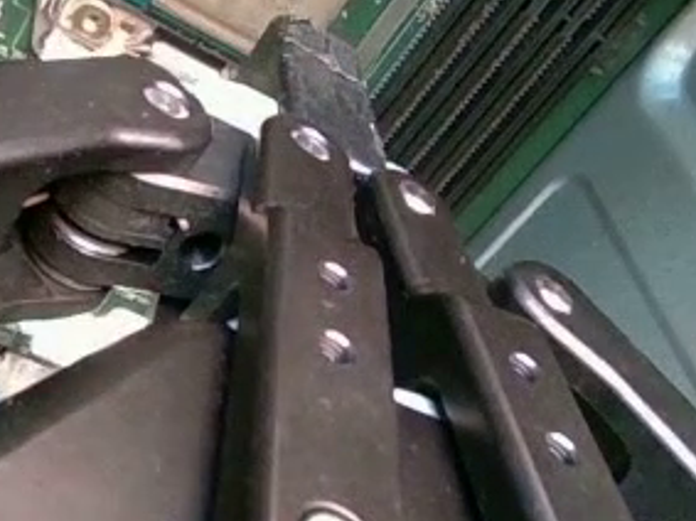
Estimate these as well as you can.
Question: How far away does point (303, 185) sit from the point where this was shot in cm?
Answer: Point (303, 185) lies at roughly 11.0 centimeters from the camera.

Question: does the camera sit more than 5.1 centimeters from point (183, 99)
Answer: yes

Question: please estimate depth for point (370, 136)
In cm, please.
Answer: Seen from the camera, point (370, 136) lies at a depth of 14.0 centimeters.

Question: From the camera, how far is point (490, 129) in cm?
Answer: In this image, the depth of point (490, 129) is roughly 24.1 centimeters.

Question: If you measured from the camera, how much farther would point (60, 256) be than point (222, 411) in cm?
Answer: Depth-wise, point (60, 256) exceeds point (222, 411) by 2.7 centimeters.

